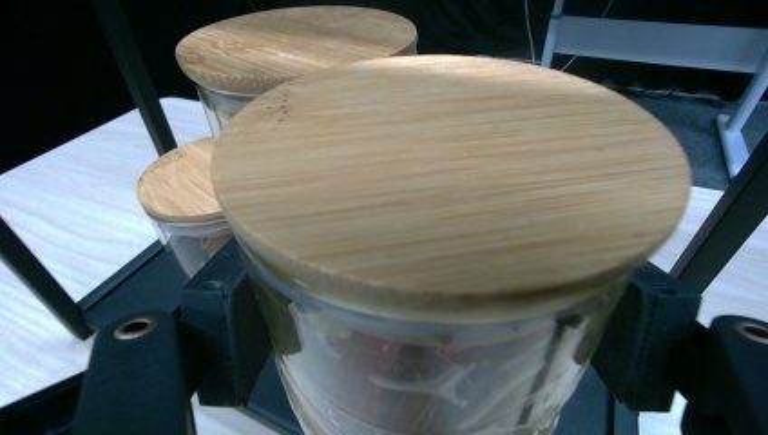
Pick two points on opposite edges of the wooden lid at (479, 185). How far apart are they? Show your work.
True size ~ 6.4 cm
Edges: (214, 185), (689, 185)
Apparent size = 689 - 214 = 475 px
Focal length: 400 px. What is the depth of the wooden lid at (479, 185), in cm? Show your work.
Distance = focal length * true size / apparent size = 400 * 6.4 / 475 = 5.4 cm
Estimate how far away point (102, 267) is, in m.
0.284
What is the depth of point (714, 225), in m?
0.131
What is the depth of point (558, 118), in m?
0.066
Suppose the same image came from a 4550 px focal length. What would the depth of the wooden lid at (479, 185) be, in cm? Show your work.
Distance = focal length * true size / apparent size = 4550 * 6.4 / 475 = 61.3 cm
